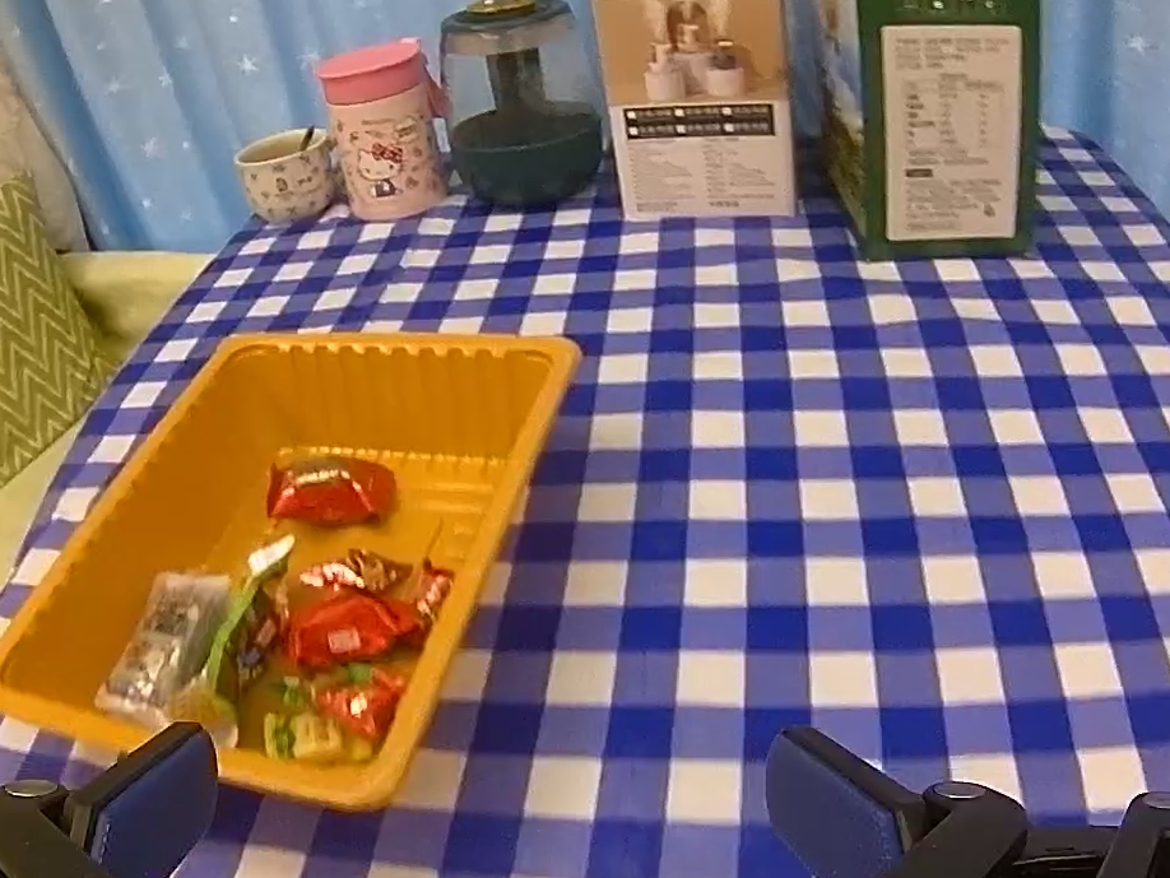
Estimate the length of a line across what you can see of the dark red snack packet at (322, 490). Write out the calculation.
True span: about 6.8 cm
Edges: (268, 490), (395, 490)
Span in pixels = 395 - 268 = 127 px
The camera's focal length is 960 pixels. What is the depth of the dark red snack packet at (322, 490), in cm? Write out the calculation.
Depth = focal length * true span / span in pixels = 960 * 6.8 / 127 = 51.4 cm
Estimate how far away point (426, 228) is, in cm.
76.1
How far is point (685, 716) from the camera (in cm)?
38.1
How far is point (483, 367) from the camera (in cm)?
49.8
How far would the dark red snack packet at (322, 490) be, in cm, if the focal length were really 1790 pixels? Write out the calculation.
Depth = focal length * true span / span in pixels = 1790 * 6.8 / 127 = 95.8 cm
